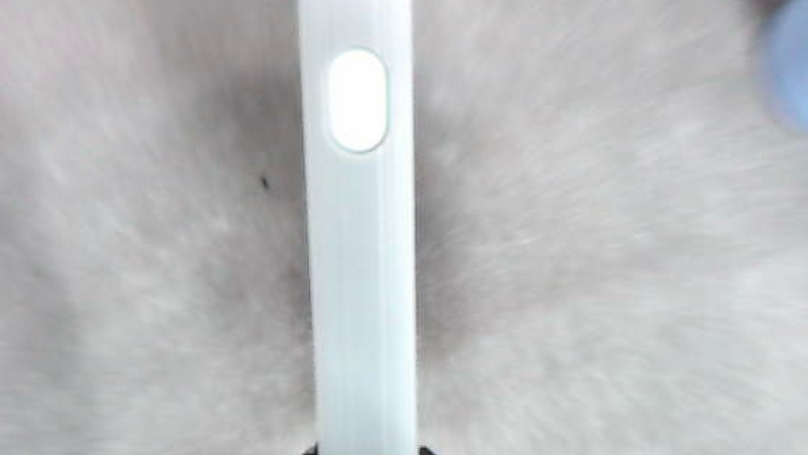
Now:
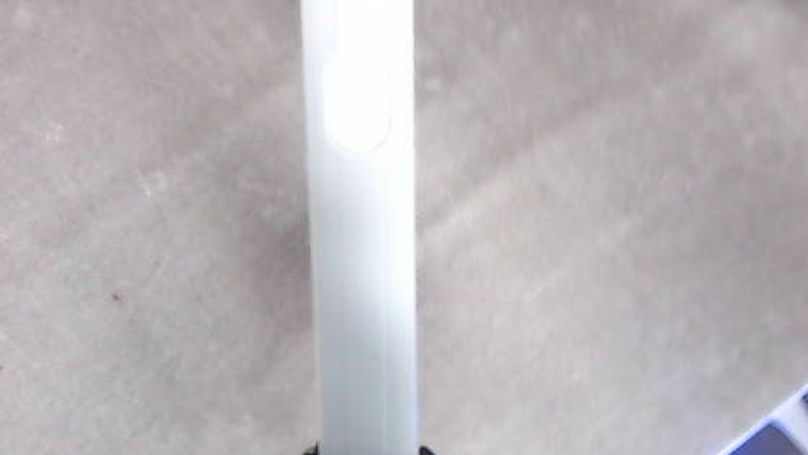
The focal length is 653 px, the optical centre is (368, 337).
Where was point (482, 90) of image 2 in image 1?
[511, 194]
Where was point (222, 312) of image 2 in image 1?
[24, 427]
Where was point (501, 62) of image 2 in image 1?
[550, 160]
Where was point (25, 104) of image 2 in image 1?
out of view
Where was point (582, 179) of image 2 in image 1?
[608, 378]
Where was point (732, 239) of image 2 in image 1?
out of view
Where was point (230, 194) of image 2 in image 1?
[87, 236]
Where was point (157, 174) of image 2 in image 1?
out of view
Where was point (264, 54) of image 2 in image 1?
[203, 21]
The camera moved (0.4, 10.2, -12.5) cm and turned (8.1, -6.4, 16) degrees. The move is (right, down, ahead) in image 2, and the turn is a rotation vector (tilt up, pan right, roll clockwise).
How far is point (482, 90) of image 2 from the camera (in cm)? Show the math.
Match in image 1: (511, 194)
Lens distortion: small
Corrected for the turn = (511, 194) rotated by (-8.1, 6.4, -16) degrees = (551, 241)
Parallax in y = 241 - 90 = 151 px
Pixels from centre = 241 - 337 = -96 px
Depth = (focal length × move down - pixels from centre × move ahead) / parallax = (653 × 10.2 - (-96) × (-12.5)) / 151 = (6660.6 - 1200) / 151 = 5460.6 / 151 = 36.2 cm
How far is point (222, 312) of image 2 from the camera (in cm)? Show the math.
Match in image 1: (24, 427)
Lens distortion: small
Corrected for the turn = (24, 427) rotated by (-8.1, 6.4, -16) degrees = (150, 598)
Parallax in y = 598 - 312 = 286 px
Pixels from centre = 598 - 337 = 261 px
Depth = (focal length × move down - pixels from centre × move ahead) / parallax = (653 × 10.2 - 261 × (-12.5)) / 286 = (6660.6 - (-3262.5)) / 286 = 9923.1 / 286 = 34.7 cm
